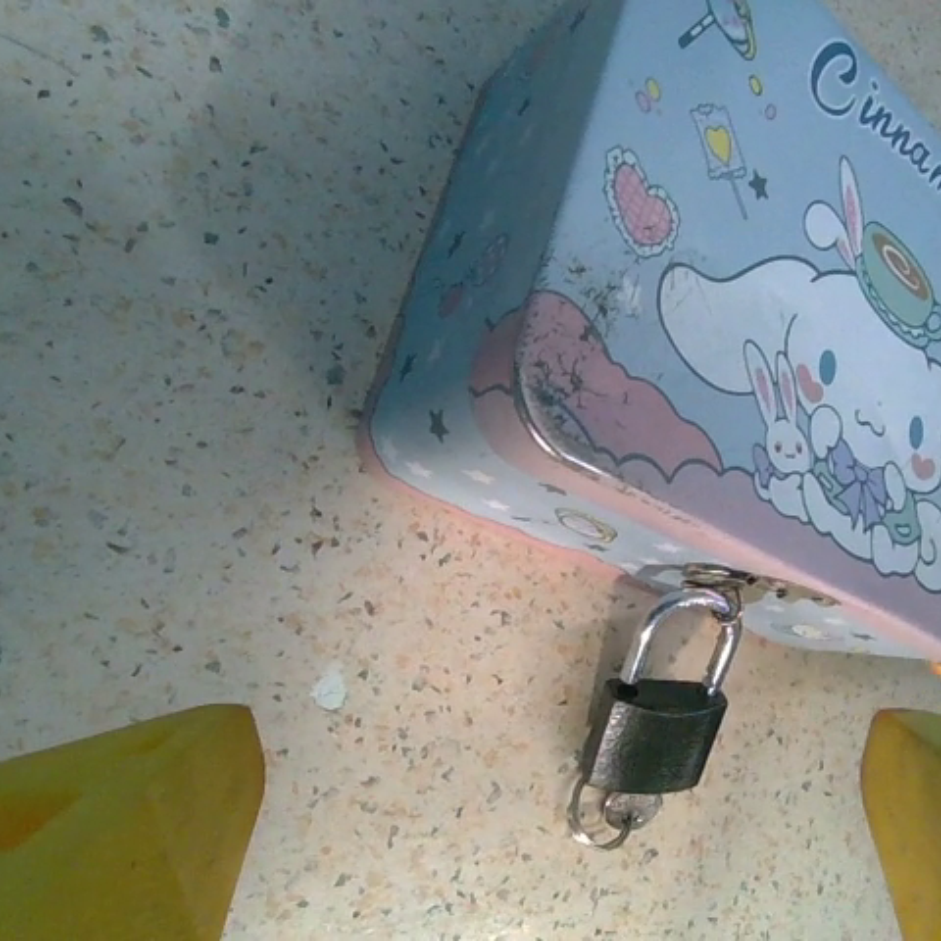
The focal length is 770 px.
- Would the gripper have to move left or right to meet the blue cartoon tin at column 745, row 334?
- Looks like right.
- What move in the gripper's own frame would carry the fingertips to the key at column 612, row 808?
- To get to the key at column 612, row 808: 15 mm to the right, 103 mm down and 75 mm forward.
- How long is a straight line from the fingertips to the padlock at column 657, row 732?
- Something like 103 mm.
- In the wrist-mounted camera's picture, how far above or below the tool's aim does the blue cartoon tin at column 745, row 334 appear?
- A correction of 29 mm up.
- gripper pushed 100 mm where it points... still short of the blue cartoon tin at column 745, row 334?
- no
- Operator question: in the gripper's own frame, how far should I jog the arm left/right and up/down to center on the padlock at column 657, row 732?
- Aligning the claw with the padlock at column 657, row 732 in the gripper's frame takes 24 mm to the right and 71 mm down.
